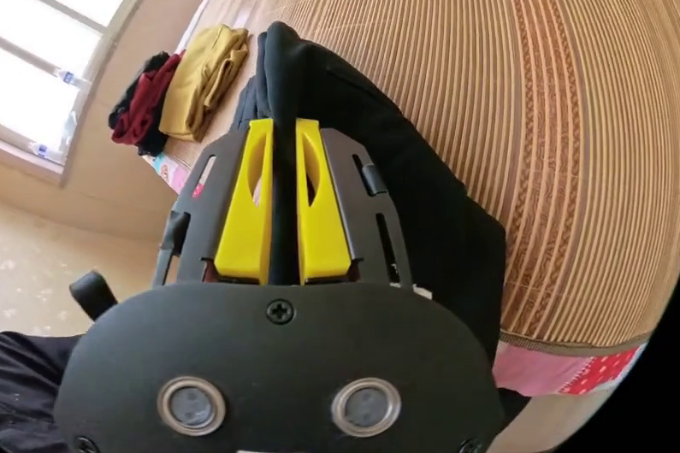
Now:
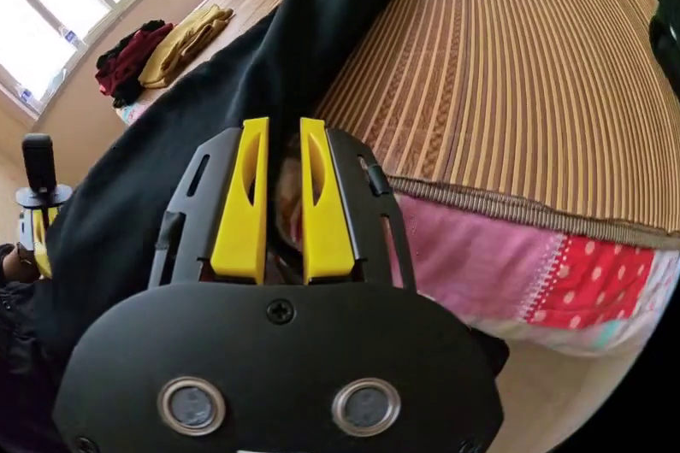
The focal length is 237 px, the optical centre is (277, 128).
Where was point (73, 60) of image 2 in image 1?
[79, 100]
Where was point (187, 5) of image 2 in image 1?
[185, 11]
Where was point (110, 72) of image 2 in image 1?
[126, 129]
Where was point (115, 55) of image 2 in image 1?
[125, 109]
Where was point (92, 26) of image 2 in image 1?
[89, 60]
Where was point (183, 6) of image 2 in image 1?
[178, 12]
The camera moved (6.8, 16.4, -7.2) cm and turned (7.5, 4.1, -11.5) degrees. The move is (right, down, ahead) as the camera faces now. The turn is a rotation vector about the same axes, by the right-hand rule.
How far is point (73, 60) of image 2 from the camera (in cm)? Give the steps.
Match in image 1: (79, 100)
Lens distortion: too large to triangulate
Estimated depth ≈ 113.0 cm
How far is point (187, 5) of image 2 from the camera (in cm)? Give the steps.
Match in image 1: (185, 11)
Lens distortion: too large to triangulate
Estimated depth ≈ 149.2 cm
